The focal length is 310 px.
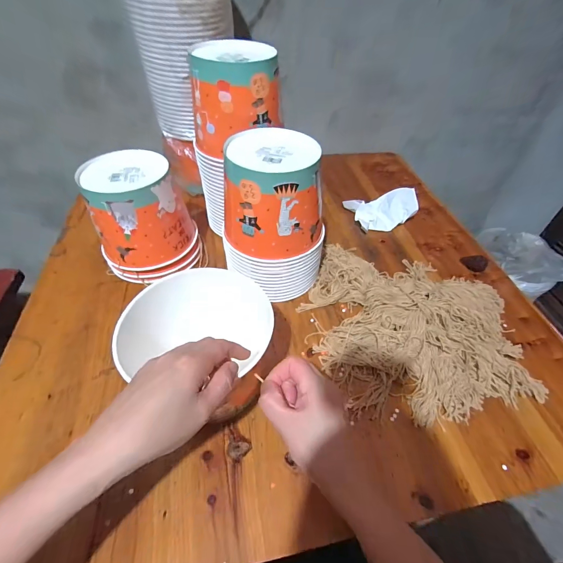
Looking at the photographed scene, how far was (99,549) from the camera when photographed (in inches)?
12.52

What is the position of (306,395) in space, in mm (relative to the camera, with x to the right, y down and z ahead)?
(24, 106, 281)

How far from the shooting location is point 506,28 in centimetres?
71.9

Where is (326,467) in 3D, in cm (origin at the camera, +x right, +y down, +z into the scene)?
(3.9, 16.0, 25.8)

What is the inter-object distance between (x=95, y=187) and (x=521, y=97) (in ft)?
3.85

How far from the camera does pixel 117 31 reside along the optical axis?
678 mm

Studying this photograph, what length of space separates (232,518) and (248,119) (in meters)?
0.52

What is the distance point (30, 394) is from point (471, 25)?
3.651 feet

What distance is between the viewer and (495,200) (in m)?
1.20

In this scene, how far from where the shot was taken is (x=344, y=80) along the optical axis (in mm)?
795

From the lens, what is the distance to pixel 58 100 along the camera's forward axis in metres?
0.74

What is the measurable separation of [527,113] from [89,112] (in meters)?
1.27

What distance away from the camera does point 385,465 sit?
36.3cm

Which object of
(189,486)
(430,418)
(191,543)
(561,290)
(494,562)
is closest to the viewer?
(191,543)

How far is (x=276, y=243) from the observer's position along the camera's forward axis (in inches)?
17.45

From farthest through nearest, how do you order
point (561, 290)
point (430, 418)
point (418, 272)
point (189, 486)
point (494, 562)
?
point (561, 290)
point (494, 562)
point (418, 272)
point (430, 418)
point (189, 486)

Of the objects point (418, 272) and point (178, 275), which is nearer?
point (178, 275)

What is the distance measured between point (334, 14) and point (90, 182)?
0.65 metres

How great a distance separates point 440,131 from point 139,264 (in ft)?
2.94

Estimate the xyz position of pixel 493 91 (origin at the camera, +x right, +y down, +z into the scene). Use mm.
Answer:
(613, -547, 860)

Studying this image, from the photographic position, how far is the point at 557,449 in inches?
14.62

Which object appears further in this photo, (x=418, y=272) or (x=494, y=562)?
(x=494, y=562)
